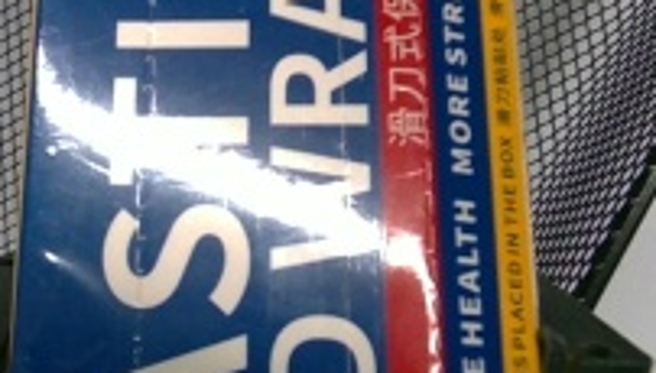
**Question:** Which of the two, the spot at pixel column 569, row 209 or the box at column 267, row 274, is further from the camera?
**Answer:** The spot at pixel column 569, row 209 is further away.

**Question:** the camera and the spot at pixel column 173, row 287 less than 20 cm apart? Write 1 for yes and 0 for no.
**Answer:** 1

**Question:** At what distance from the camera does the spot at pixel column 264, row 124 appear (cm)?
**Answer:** 7.6 cm.

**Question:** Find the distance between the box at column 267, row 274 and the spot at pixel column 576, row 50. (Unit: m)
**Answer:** Best guess: 0.143 m.

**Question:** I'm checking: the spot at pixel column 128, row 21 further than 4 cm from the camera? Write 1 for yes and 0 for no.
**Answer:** 1

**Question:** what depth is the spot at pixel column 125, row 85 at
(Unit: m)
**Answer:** Depth: 0.076 m.

